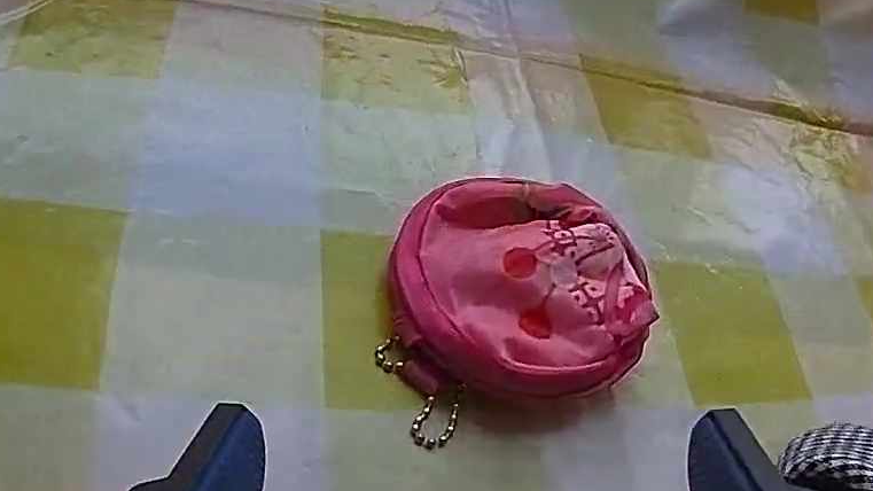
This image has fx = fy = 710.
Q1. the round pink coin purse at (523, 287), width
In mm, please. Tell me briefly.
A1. About 74 millimetres.

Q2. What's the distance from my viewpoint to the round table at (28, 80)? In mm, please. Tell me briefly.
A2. The depth is 196 millimetres.

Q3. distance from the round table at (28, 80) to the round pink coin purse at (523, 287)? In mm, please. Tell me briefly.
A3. It comes to 172 millimetres.

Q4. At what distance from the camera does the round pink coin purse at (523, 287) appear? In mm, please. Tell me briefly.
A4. Roughly 187 millimetres.

